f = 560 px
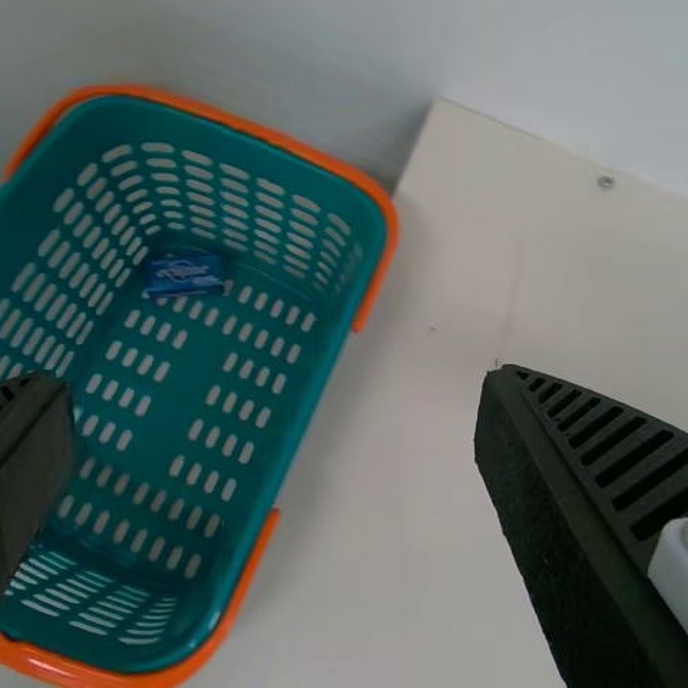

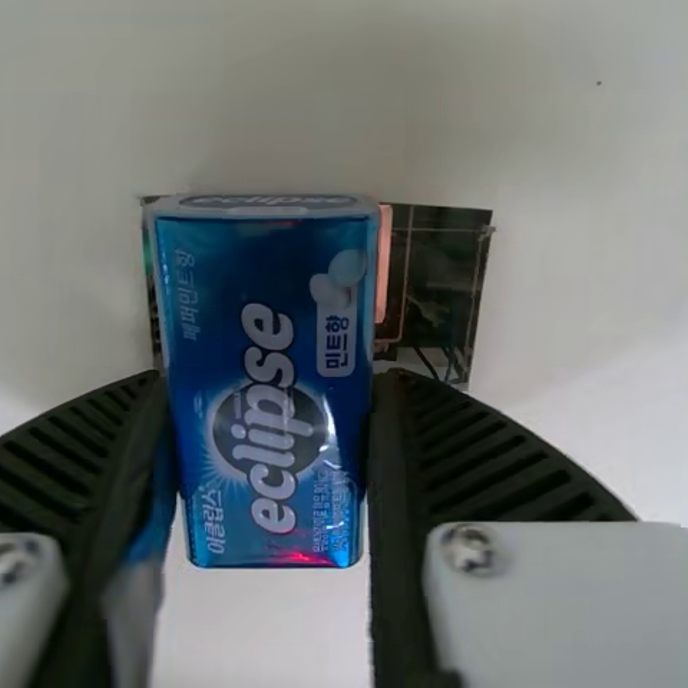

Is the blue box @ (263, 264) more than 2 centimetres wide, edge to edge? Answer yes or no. yes
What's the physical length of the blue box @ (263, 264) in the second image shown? 7.6 centimetres
